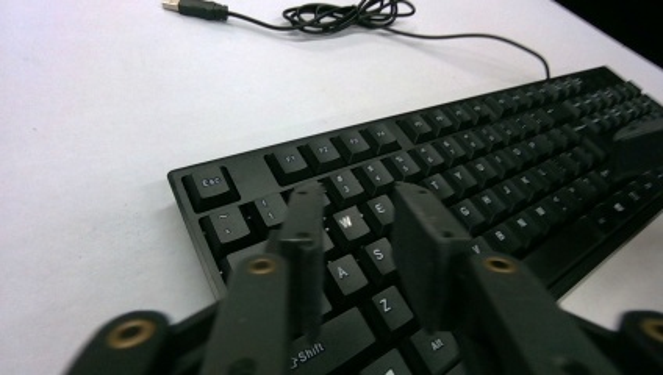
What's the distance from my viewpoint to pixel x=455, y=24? 36.7 centimetres
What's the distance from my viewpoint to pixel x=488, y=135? 21.5 centimetres
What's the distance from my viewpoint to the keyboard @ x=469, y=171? 19.2 centimetres
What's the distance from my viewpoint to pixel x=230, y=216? 13.7 centimetres
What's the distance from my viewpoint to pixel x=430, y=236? 7.7 centimetres
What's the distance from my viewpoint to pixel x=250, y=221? 14.3 centimetres
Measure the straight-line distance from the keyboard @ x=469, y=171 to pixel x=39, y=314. 20.3 centimetres
